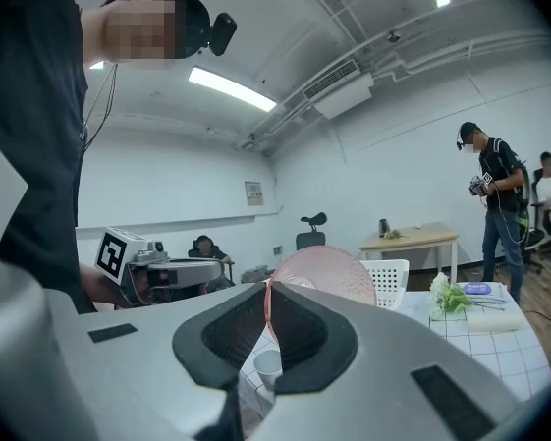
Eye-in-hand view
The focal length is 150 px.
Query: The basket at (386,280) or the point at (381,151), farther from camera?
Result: The point at (381,151) is the more distant one.
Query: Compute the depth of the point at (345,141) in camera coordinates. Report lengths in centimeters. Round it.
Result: Close to 231 centimeters.
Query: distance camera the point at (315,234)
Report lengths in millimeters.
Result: Somewhere near 1507 millimeters.
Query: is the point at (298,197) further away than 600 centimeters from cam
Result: no
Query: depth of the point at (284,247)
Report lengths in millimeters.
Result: About 3587 millimeters.
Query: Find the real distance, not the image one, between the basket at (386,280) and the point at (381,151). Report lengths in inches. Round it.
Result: It comes to 94 inches.
